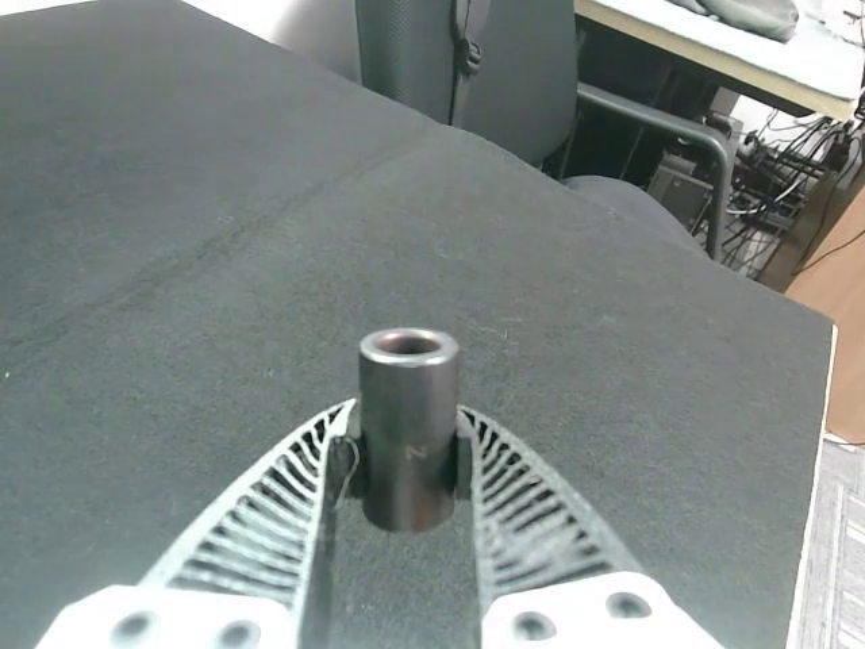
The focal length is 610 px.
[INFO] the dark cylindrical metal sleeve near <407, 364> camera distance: 11.2 centimeters
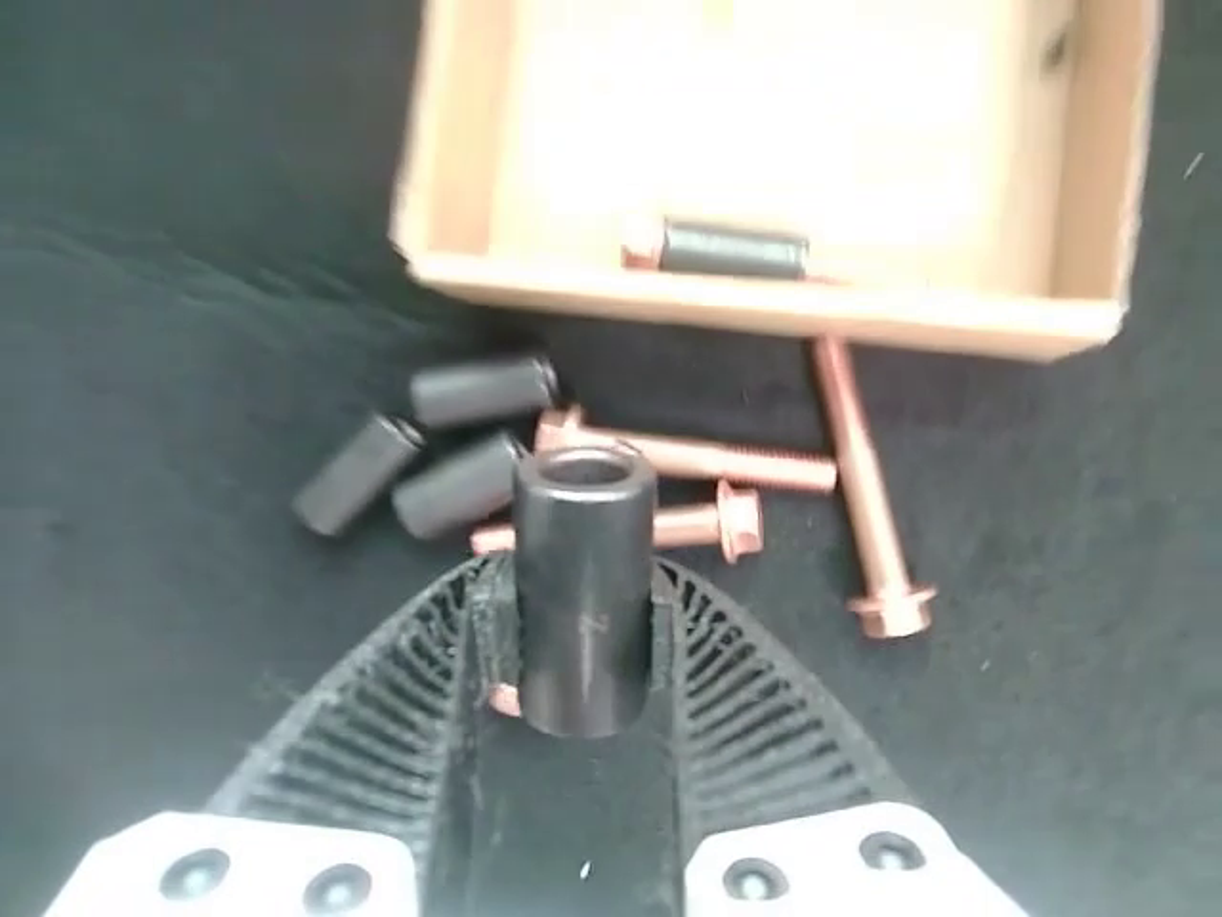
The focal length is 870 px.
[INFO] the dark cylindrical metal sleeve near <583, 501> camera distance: 11.1 centimeters
